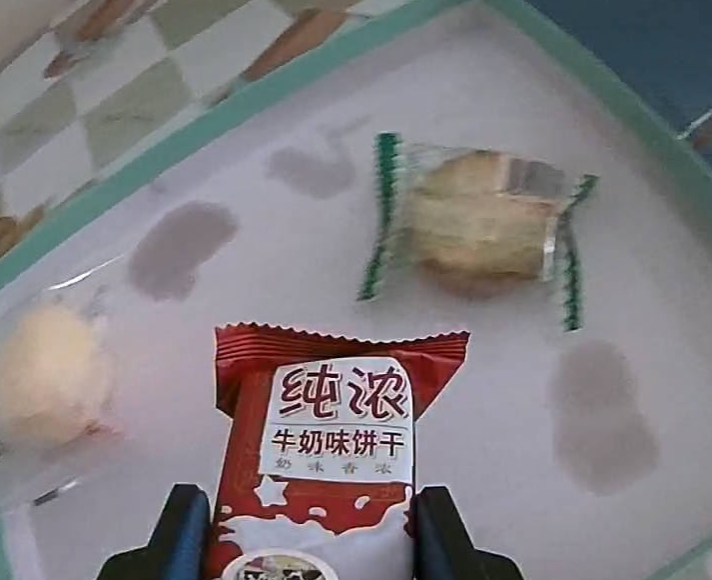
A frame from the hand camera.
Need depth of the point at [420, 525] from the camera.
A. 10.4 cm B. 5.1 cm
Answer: A
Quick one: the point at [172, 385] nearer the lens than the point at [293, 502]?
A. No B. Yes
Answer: A
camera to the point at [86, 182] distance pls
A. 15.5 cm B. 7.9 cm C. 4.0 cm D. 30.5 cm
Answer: D
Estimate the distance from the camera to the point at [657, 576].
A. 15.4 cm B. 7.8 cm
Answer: A
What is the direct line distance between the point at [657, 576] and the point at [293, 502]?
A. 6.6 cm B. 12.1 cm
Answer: B
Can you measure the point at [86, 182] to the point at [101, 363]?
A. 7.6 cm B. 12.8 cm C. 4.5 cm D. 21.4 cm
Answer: B
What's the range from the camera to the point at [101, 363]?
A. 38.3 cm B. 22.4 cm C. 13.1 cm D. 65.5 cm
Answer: B
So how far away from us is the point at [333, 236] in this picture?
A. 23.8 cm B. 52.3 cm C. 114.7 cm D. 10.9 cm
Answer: A
